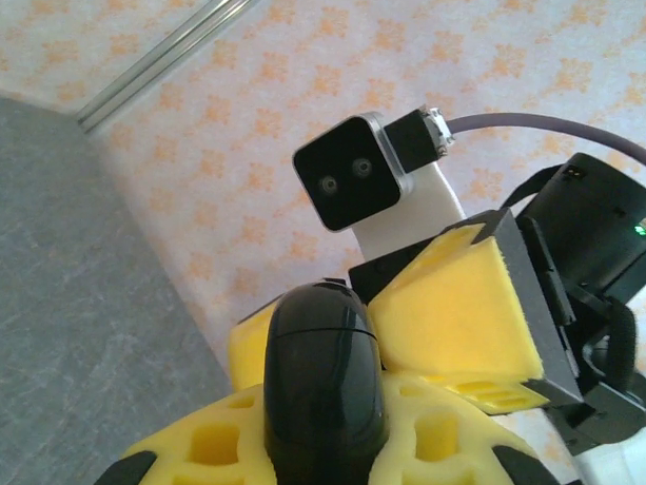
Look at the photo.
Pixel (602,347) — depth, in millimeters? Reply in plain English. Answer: The camera sees pixel (602,347) at a depth of 241 mm.
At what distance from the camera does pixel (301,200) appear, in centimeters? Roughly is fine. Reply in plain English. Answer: In camera coordinates, pixel (301,200) has a depth of 72 cm.
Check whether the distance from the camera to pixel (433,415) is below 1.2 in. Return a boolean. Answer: False
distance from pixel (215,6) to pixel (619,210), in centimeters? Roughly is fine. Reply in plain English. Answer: The Euclidean distance from pixel (215,6) to pixel (619,210) measures 70 cm.
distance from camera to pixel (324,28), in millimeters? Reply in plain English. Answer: Seen from the camera, pixel (324,28) lies at a depth of 685 mm.
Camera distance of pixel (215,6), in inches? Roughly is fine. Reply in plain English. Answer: The range from the camera to pixel (215,6) is 27 in.
